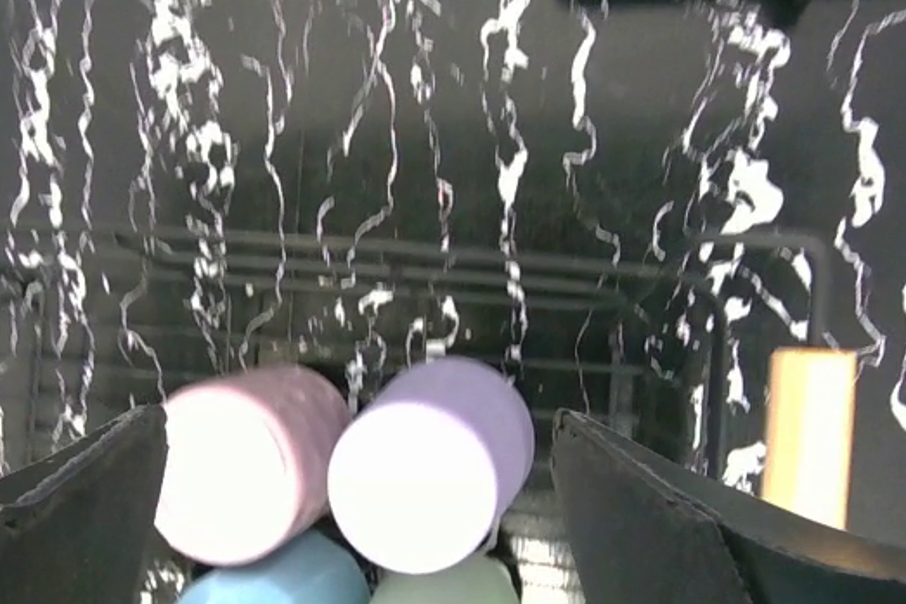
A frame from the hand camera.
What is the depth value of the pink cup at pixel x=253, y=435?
Approx. 0.298 m
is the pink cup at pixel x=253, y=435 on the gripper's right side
No
